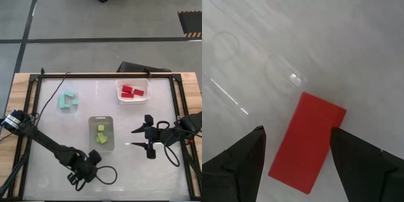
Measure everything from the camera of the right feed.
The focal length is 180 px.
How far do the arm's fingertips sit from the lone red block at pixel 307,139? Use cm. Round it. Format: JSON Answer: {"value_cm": 1}
